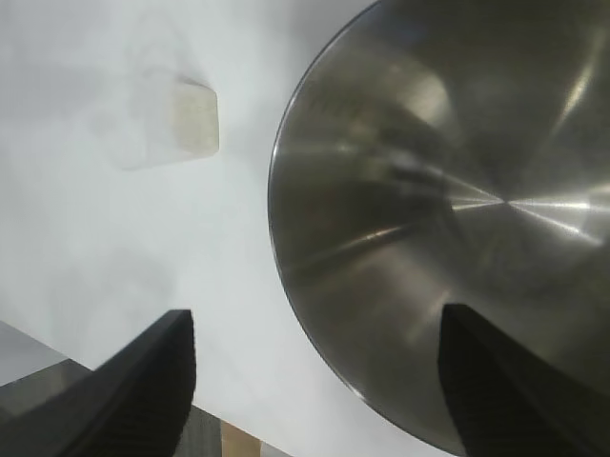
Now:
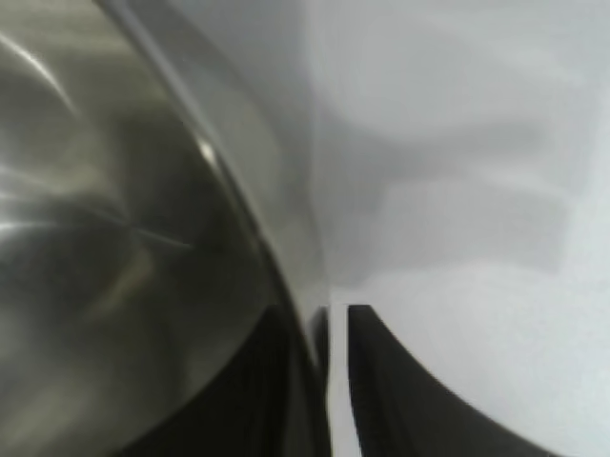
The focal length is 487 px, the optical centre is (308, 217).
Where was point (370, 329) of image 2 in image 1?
on the gripper
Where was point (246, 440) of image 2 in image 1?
on the gripper
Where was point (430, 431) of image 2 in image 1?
on the gripper
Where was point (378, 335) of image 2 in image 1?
on the gripper
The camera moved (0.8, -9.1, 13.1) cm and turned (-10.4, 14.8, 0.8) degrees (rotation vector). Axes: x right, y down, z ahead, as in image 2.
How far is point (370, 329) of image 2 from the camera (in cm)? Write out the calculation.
In image 1: it moves with the camera, so can't triangulate
Depth by eye ≈ 10.3 cm
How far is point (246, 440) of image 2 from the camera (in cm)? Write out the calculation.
In image 1: it moves with the camera, so can't triangulate
Depth by eye ≈ 6.6 cm
